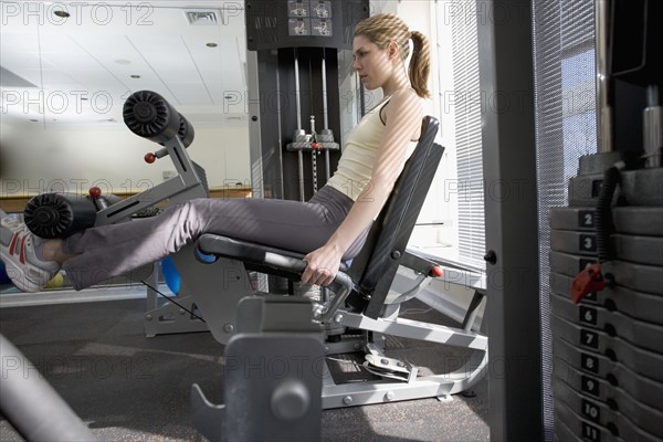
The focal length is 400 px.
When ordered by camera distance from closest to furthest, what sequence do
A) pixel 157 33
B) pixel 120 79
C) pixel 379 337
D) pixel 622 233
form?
pixel 622 233, pixel 379 337, pixel 157 33, pixel 120 79

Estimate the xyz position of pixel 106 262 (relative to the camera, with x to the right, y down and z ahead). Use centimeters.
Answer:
(-61, 11, 109)

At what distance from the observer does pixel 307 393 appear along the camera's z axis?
401 millimetres

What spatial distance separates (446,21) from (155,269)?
2.31 metres

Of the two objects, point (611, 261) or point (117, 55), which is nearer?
point (611, 261)

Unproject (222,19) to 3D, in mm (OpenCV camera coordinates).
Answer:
(-982, -1819, 3627)

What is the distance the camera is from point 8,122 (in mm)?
3223

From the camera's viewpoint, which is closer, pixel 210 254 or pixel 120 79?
pixel 210 254

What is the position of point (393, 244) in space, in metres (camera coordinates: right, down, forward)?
(0.19, 0.07, 1.21)

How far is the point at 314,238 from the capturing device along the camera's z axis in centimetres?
121

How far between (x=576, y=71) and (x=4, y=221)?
1.50 meters

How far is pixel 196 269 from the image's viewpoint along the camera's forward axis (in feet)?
4.02

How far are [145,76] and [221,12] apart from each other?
140cm

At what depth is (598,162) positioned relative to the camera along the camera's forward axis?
52 centimetres

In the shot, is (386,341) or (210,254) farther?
(386,341)

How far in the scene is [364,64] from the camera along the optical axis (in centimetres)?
137

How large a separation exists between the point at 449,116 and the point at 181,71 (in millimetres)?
3082

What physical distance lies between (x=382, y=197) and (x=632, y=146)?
658 millimetres

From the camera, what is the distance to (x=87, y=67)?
411 centimetres

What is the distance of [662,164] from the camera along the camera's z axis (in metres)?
0.44

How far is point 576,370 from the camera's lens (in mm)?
525

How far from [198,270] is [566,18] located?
1093mm

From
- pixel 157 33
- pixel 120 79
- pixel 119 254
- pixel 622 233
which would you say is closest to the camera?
pixel 622 233
